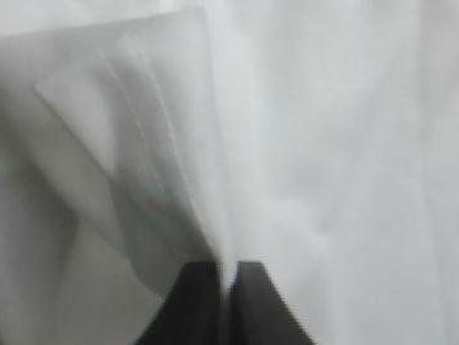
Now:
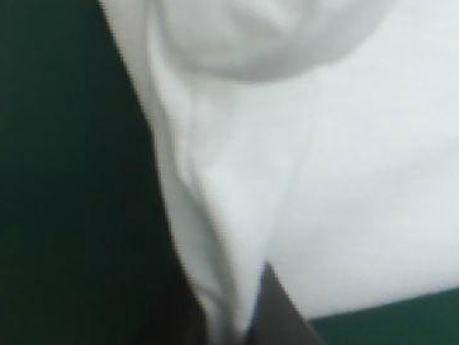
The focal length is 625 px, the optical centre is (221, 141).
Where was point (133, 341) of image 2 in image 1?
on the gripper
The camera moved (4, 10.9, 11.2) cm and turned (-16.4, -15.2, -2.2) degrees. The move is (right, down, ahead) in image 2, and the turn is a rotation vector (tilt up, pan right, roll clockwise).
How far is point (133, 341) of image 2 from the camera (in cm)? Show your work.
Same point in image 1: it moves with the camera, so can't triangulate
Depth by eye ~ 8.7 cm
